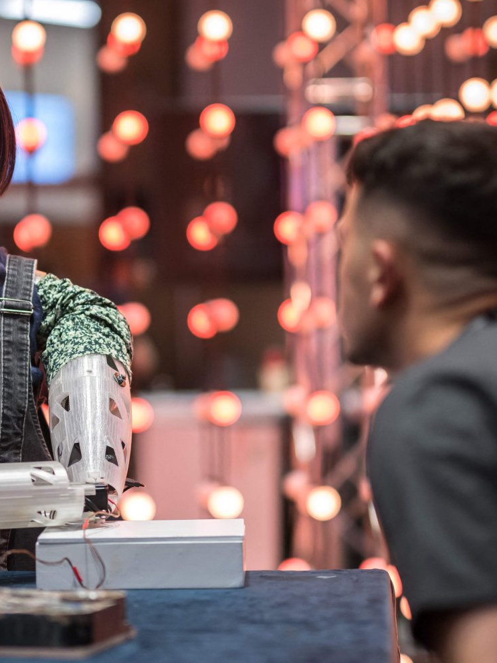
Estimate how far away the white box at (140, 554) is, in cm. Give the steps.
Endpoints: (36, 556), (243, 552)
Real size ≈ 19.8 cm
Size in the image = √((243 - 36)² + (556 - 552)²) = 207 px
Focal length ≈ 2300 px
Distance from the camera = focal length × real size / size in the image = 2300 × 19.8 / 207 = 220.0 cm
